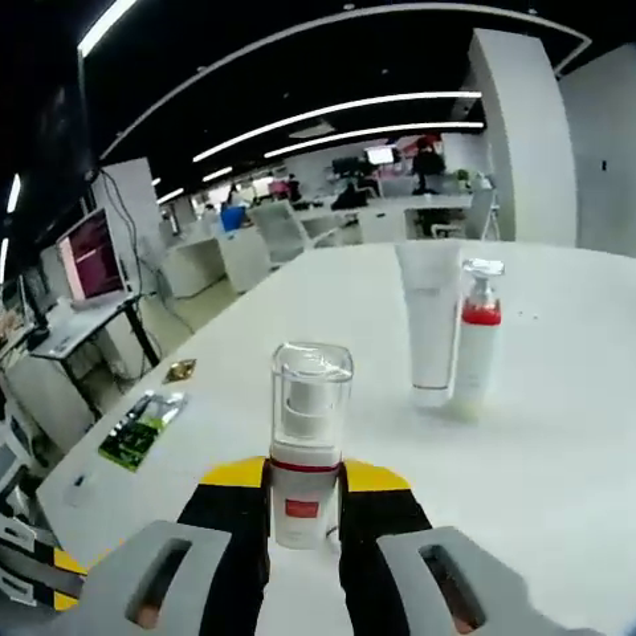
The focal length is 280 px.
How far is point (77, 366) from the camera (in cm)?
189.4
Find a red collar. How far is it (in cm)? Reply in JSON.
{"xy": [481, 316], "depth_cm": 20.6}
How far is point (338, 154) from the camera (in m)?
4.65
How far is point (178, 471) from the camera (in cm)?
28.0
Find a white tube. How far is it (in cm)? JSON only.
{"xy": [429, 318], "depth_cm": 23.3}
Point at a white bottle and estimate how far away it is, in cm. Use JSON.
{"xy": [306, 451], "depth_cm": 9.5}
